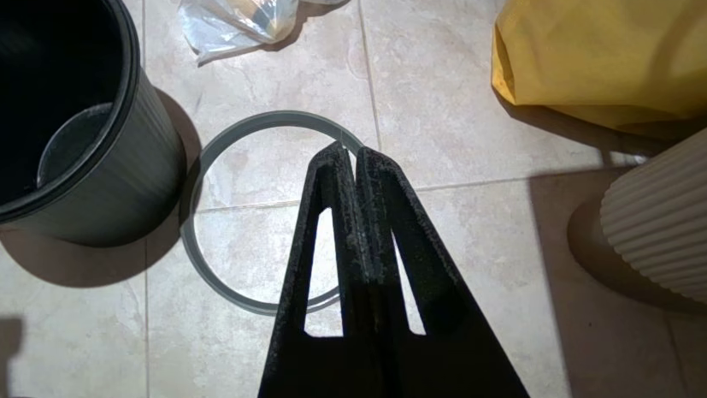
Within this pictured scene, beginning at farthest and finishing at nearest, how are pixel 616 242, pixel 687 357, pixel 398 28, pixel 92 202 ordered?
pixel 398 28
pixel 687 357
pixel 616 242
pixel 92 202

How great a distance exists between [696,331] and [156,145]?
65.2 cm

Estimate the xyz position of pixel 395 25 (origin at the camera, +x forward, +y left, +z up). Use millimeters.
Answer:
(757, -55, 238)

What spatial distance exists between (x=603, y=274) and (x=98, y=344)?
0.597 metres

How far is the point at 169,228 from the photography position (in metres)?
0.680

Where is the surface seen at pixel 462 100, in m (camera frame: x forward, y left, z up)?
(0.734, -0.140, 0.129)

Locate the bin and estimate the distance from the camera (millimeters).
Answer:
(124,192), 534 millimeters

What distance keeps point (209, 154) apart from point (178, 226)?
0.328ft

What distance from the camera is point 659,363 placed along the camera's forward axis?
0.662 m

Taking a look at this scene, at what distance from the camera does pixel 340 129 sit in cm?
71.8

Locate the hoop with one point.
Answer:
[196,254]

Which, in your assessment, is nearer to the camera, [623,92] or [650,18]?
[650,18]

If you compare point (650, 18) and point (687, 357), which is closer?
point (650, 18)

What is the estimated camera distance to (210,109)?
0.718 metres

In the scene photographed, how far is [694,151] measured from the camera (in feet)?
1.565

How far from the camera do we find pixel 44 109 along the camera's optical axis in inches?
25.66

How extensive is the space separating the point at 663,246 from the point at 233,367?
0.467 metres

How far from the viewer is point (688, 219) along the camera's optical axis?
485 mm

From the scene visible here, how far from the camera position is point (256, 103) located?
0.722 metres
